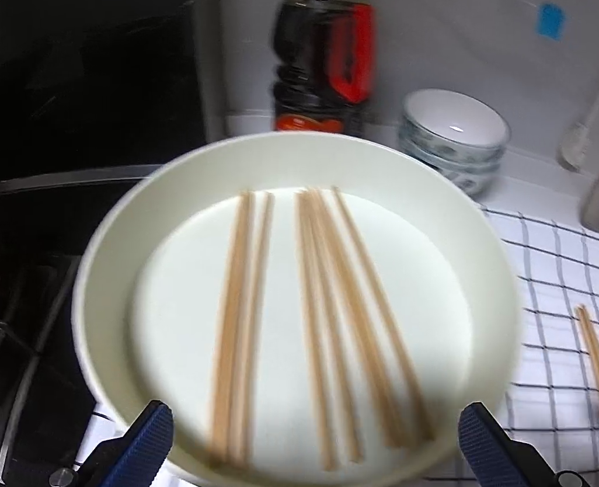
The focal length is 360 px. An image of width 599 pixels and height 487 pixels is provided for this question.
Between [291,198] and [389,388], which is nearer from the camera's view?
[389,388]

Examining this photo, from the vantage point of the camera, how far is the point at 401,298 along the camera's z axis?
26.0 cm

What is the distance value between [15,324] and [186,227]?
0.17 m

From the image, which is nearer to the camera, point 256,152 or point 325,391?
point 325,391

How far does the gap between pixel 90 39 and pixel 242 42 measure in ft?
0.57

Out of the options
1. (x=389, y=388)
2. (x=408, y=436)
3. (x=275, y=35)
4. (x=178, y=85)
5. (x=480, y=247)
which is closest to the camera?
(x=408, y=436)

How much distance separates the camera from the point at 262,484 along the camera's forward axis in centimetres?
16.7

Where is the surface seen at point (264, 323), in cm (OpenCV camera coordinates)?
(-2.4, 5.4, 24.2)

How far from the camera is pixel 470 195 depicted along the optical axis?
0.39 m

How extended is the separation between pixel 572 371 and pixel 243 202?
1.115ft

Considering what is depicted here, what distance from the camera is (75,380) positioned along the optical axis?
0.23m

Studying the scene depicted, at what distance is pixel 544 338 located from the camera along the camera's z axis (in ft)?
0.86

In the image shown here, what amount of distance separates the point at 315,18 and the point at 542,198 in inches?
14.86

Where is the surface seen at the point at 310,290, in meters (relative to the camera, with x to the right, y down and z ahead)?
(0.008, 0.034, 0.260)

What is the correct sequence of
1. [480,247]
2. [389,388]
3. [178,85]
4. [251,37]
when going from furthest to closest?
[251,37]
[178,85]
[480,247]
[389,388]

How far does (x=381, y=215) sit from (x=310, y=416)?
193 mm

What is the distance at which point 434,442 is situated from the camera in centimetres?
17.7

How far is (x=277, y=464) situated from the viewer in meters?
0.18

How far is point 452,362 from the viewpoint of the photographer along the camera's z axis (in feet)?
0.73

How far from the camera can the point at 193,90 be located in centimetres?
34.0

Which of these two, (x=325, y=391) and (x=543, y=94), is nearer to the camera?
(x=325, y=391)

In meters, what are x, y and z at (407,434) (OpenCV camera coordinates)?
(0.066, 0.114, 0.187)

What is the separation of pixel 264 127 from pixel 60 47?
10.87 inches
